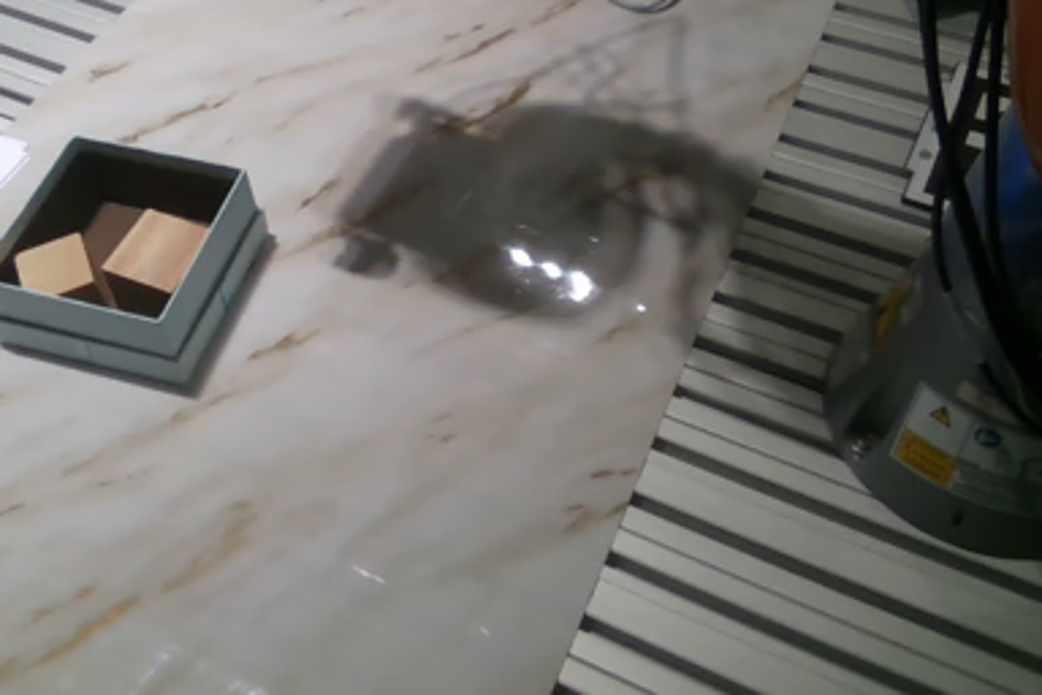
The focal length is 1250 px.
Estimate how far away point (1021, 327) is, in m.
0.669
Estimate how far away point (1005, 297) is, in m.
0.672
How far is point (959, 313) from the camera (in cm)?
69.3
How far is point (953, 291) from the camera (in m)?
0.693
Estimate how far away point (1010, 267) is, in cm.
67.3
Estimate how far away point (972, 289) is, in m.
0.684
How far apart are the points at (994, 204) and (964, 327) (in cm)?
6.9
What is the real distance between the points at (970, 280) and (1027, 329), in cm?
3.8
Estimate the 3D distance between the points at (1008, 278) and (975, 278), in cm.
1.7
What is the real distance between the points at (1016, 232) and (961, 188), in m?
0.040
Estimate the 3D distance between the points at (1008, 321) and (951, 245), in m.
0.052
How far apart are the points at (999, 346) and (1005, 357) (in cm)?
0.8
